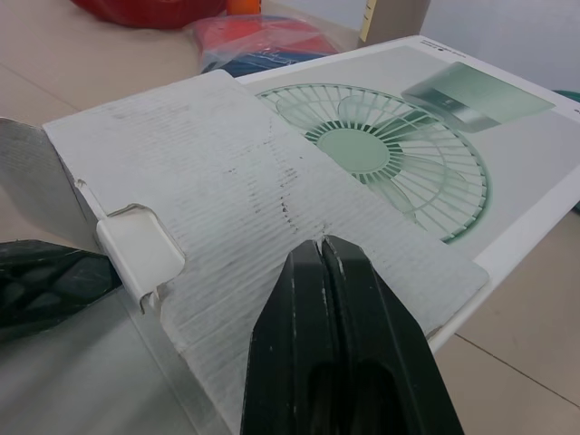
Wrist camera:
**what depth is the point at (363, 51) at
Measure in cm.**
22.2 cm

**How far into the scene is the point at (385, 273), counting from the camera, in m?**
0.107 m

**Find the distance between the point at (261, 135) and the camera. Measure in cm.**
14.6 cm

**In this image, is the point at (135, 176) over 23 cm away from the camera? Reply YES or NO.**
NO

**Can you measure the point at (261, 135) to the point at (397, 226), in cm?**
6.6 cm

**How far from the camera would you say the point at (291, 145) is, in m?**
0.143 m

